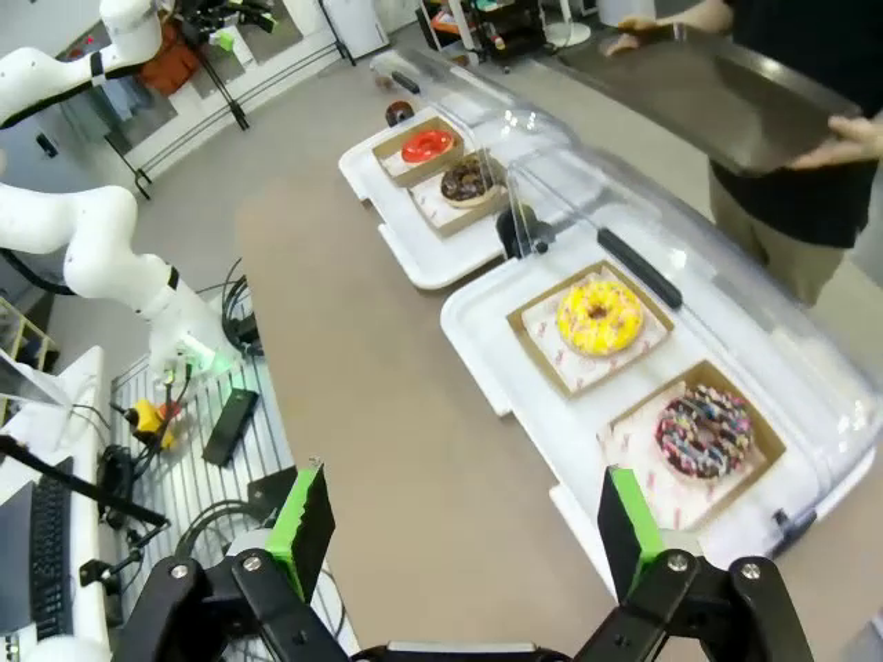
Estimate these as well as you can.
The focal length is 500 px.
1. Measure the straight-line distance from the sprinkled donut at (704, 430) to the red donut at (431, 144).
Looks like 642 mm.
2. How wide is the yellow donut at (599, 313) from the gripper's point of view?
Close to 95 mm.
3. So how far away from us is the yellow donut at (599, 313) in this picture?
Its depth is about 547 mm.
